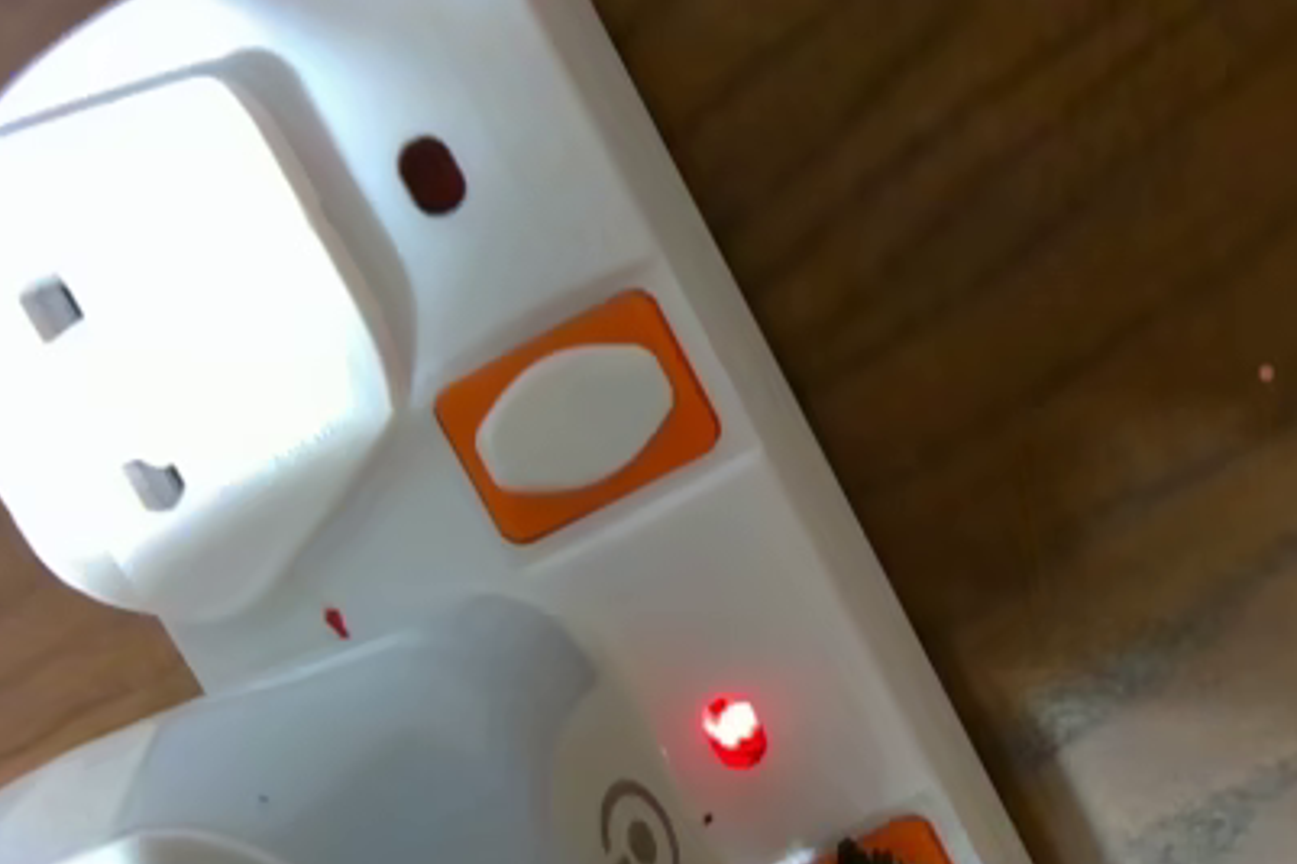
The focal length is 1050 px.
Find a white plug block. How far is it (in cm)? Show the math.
Pixel: (147, 338)
Opposite edges: (23, 124), (286, 562)
Size in the image = √((286 - 23)² + (562 - 124)²) = 511 px
Actual size ≈ 4.3 cm
Distance = focal length · actual size / size in the image = 1050 · 4.3 / 511 = 8.8 cm
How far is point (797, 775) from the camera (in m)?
0.097
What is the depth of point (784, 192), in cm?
10.3
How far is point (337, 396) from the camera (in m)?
0.090
